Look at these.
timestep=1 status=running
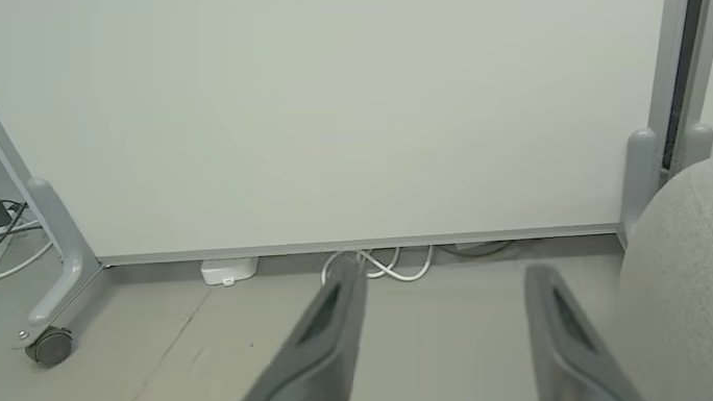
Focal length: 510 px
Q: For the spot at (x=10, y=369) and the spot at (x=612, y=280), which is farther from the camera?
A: the spot at (x=10, y=369)
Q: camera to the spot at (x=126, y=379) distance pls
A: roughly 0.820 m
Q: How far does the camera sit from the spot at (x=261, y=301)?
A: roughly 0.916 m
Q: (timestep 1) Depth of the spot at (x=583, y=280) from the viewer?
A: roughly 0.784 m
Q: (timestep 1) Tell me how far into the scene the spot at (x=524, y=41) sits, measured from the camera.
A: roughly 0.658 m
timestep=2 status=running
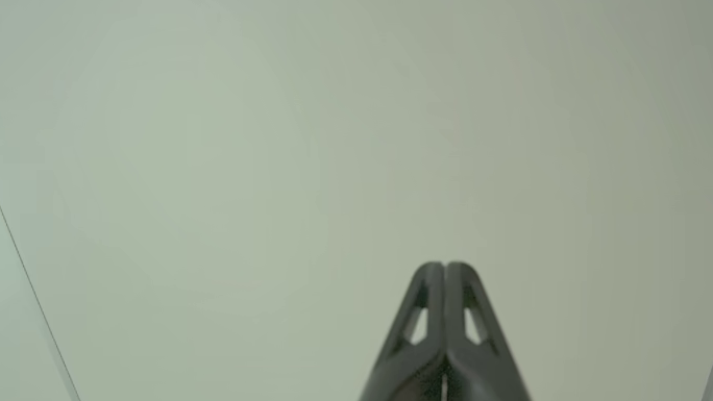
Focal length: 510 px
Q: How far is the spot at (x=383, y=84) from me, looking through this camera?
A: roughly 0.691 m
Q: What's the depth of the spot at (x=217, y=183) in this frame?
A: roughly 0.790 m
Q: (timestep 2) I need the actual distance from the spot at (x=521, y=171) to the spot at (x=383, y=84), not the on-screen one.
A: roughly 0.223 m
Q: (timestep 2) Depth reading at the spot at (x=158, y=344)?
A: roughly 0.937 m
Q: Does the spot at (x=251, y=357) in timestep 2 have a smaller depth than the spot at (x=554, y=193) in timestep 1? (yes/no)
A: no
